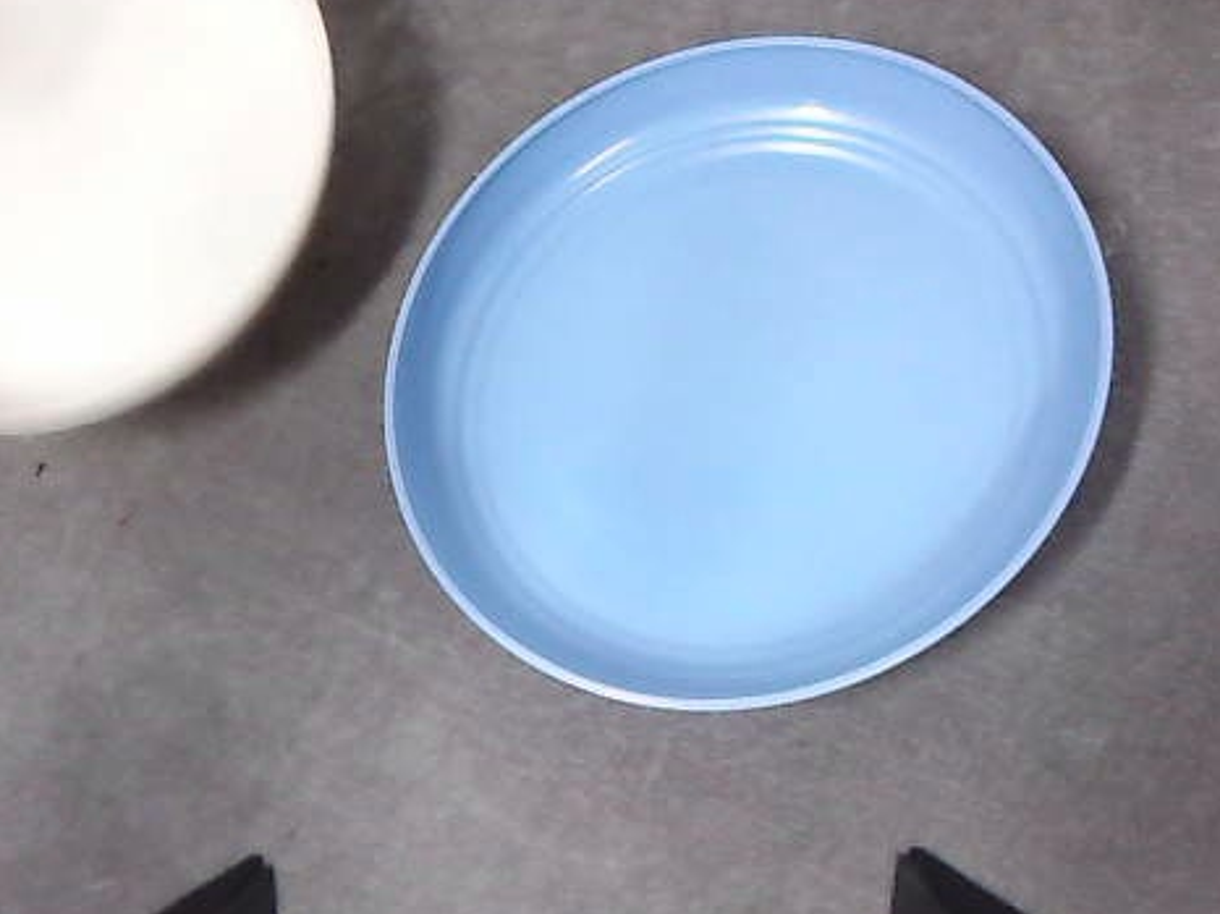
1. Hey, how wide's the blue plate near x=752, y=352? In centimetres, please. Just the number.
20.0
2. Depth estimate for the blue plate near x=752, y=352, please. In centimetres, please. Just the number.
34.7
